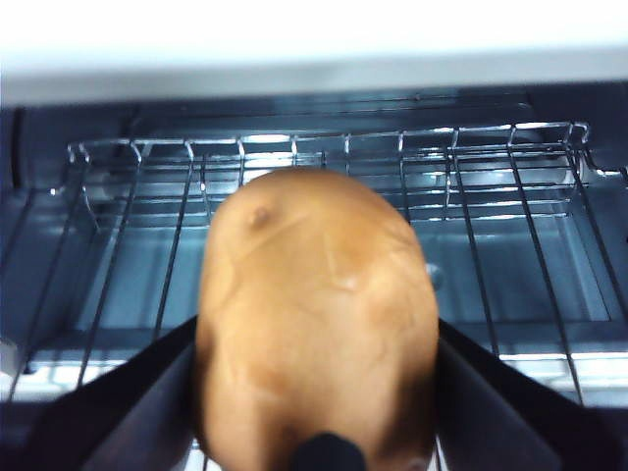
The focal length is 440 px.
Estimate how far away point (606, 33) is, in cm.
7.1
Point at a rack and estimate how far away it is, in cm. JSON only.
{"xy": [401, 157], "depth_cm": 23.2}
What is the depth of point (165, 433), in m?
0.092
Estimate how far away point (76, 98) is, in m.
0.085
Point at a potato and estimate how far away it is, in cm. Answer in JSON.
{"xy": [316, 314], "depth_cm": 8.2}
